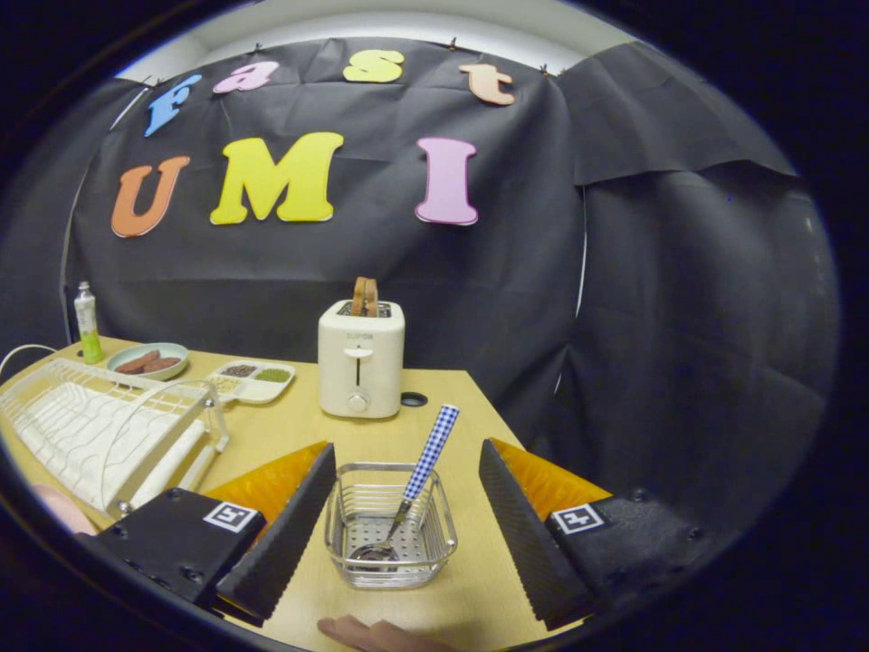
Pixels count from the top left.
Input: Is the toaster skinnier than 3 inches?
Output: no
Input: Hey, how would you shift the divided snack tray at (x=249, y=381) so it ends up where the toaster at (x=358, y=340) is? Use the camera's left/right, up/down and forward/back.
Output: right: 8.8 inches / up: 3.5 inches / back: 3.2 inches
